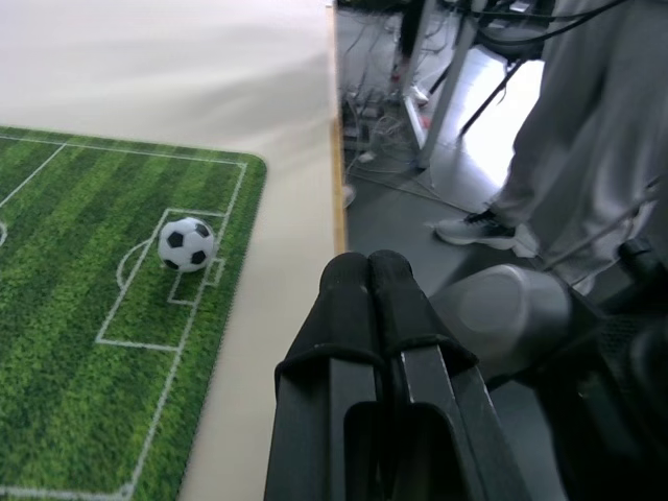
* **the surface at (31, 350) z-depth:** 0.137 m.
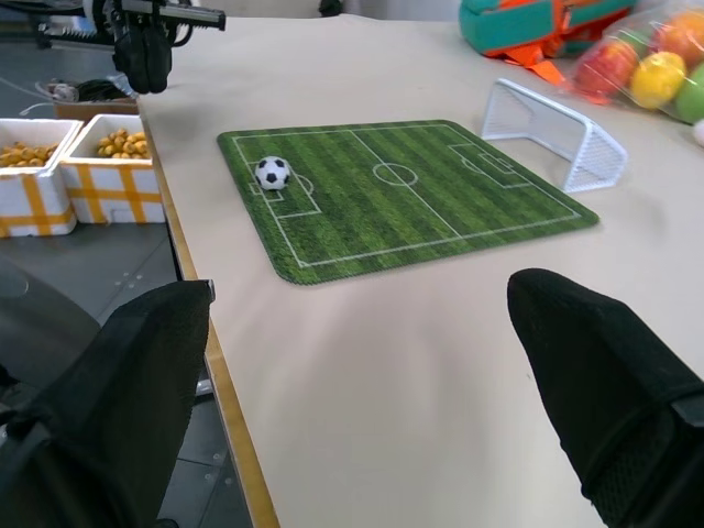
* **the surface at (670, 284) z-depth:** 0.253 m.
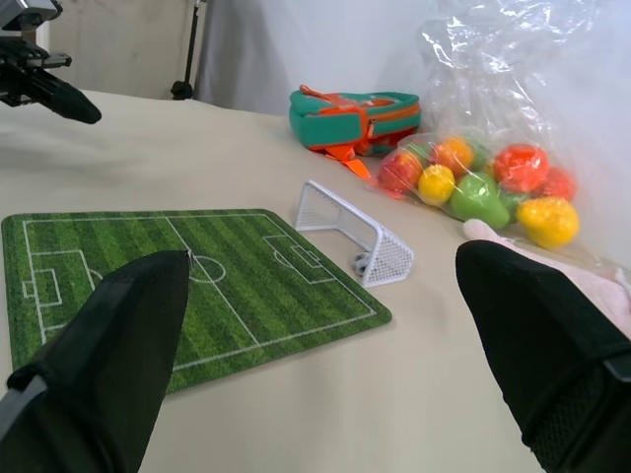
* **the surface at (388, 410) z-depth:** 0.216 m.
